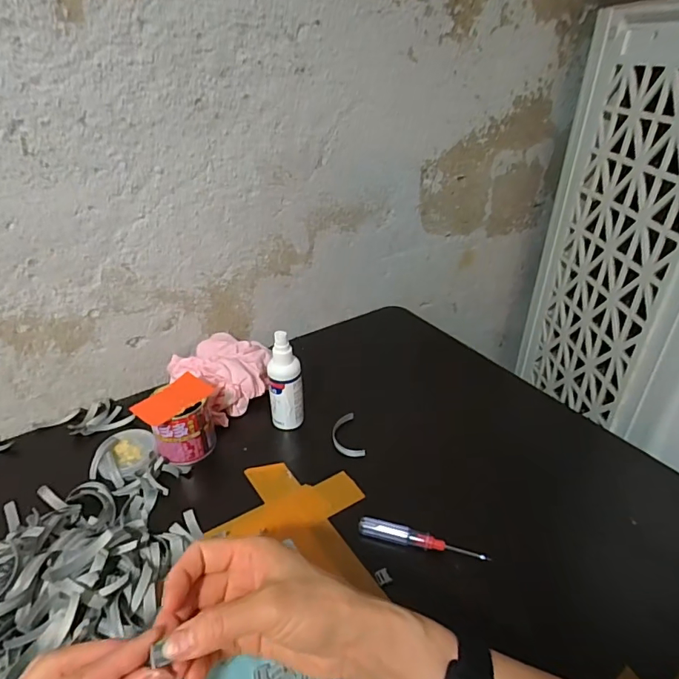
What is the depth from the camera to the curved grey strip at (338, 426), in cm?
56.7
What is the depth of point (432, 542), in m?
0.436
